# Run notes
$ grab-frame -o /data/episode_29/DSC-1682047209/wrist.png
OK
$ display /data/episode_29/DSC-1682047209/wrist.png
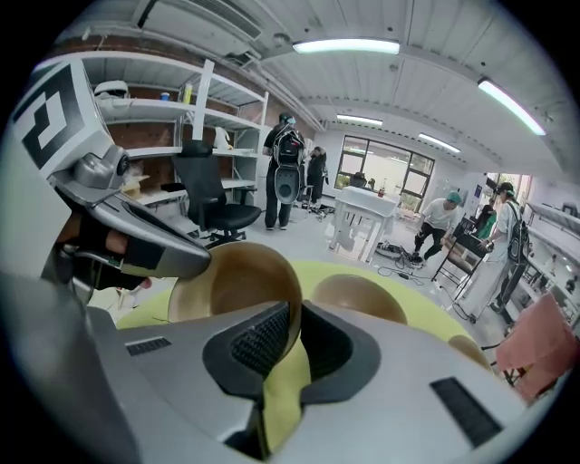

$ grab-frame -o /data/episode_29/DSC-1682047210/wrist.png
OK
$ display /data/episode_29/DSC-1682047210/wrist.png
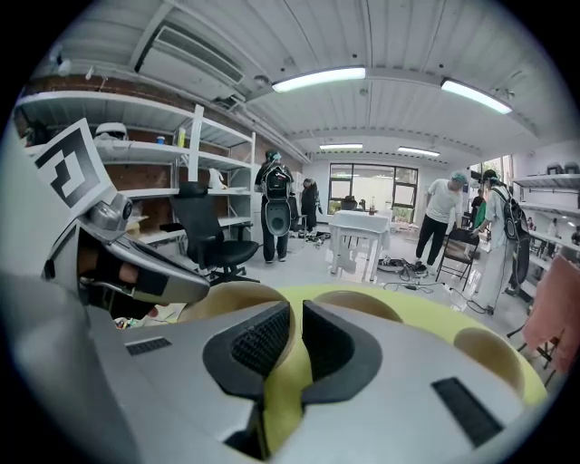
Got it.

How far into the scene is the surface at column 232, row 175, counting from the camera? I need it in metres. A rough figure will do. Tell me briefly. The camera is 2.2 m from the surface at column 232, row 175.
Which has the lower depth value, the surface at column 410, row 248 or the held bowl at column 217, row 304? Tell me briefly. The held bowl at column 217, row 304 is in front.
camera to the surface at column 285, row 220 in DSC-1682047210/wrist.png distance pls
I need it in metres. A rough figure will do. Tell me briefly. That's 1.8 m.
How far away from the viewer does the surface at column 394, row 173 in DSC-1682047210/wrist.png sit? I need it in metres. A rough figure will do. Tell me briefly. That's 4.1 m.
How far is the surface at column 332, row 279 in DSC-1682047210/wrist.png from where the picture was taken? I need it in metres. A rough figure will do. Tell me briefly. Maybe 1.7 m.
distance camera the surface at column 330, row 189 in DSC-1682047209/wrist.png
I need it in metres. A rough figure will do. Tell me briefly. Looks like 5.2 m.
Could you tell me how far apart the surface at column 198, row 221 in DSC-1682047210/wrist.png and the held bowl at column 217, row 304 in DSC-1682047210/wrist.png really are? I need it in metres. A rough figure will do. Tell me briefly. Looks like 1.4 m.
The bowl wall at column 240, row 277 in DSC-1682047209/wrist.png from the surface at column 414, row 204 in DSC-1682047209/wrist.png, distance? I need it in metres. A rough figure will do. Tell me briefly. Around 6.2 m, point to point.
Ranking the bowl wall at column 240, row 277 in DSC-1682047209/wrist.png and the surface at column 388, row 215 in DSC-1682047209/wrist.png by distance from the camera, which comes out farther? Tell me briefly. It would be the surface at column 388, row 215 in DSC-1682047209/wrist.png.
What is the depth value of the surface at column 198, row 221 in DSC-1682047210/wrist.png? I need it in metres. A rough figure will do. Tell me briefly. It's roughly 1.2 m from the lens.
